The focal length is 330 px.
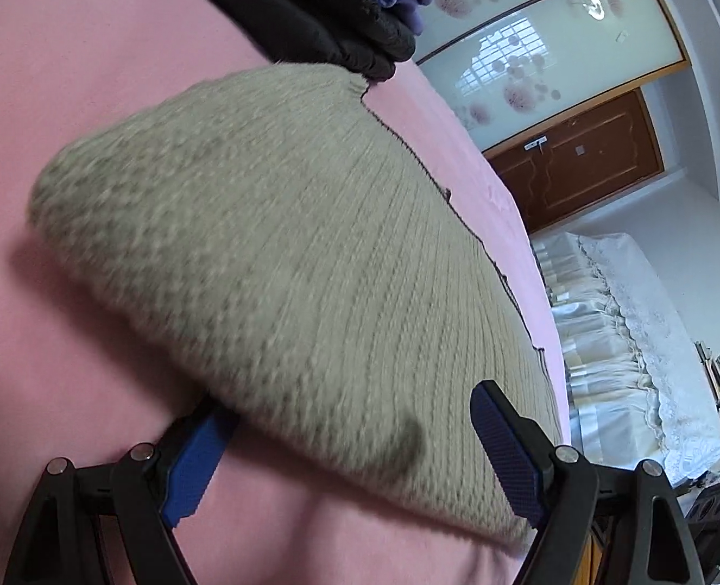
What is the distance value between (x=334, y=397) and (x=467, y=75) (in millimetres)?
2105

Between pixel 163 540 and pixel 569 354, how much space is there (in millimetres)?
1503

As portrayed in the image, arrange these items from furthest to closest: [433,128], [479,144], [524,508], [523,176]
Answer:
[523,176] → [479,144] → [433,128] → [524,508]

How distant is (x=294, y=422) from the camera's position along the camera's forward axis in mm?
92

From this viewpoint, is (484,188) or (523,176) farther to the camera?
(523,176)

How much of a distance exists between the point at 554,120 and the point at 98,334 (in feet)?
7.624

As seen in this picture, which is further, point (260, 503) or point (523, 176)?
point (523, 176)

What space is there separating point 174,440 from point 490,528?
0.577 feet

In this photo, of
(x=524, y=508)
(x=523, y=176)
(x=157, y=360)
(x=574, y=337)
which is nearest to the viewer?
(x=524, y=508)

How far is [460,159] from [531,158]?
2.290 m

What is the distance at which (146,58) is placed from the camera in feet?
0.368

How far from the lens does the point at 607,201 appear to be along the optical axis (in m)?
2.389

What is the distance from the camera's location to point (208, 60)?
15.1 cm

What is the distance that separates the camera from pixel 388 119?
1.162 ft

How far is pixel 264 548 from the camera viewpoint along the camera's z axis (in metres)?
0.083

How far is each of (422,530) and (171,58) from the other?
0.282 m

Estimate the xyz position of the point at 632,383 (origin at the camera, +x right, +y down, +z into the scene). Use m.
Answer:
(1.087, 0.358, 0.966)

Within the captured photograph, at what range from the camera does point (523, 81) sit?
153.5cm

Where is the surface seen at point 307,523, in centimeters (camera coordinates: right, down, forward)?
(-1.8, 8.4, 10.0)

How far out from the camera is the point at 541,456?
0.068 meters

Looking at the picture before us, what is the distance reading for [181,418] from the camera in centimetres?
8.1

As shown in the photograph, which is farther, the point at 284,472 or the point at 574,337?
the point at 574,337

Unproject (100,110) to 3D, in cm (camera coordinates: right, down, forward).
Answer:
(-10.2, -7.3, 8.8)
